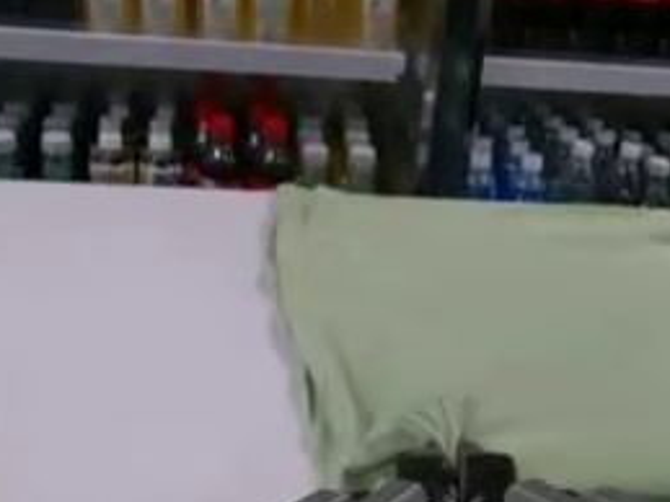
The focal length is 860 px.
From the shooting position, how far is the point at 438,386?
33.3 cm

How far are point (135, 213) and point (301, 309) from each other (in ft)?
0.449

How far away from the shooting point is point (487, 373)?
1.127ft

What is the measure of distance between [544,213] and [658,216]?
0.243 ft

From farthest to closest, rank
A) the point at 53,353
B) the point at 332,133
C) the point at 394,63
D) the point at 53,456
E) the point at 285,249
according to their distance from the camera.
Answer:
1. the point at 332,133
2. the point at 394,63
3. the point at 285,249
4. the point at 53,353
5. the point at 53,456

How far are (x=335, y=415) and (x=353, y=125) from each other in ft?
3.530

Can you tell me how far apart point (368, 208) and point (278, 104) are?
883 mm

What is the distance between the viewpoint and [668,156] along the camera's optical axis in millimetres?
1389

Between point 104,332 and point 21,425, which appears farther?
point 104,332

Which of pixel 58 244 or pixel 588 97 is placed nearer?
pixel 58 244

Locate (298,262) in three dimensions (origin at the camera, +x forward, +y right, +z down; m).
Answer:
(0.419, -0.017, 0.006)

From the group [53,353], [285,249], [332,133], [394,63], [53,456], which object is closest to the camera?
[53,456]

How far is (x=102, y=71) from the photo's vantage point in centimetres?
139.1

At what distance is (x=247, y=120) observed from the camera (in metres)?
1.263

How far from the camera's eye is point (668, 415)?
0.323 m

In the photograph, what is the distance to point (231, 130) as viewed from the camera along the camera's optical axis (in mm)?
1231

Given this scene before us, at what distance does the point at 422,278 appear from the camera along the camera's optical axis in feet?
1.368

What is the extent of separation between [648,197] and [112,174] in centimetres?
81.6

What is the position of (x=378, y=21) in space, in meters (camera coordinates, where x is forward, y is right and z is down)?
(1.183, 0.063, -0.316)

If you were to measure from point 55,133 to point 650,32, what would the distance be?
2.876 ft

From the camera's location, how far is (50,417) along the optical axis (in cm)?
31.0

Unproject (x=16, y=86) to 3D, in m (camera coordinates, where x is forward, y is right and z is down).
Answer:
(1.367, -0.491, -0.254)

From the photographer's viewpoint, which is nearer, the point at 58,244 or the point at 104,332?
the point at 104,332
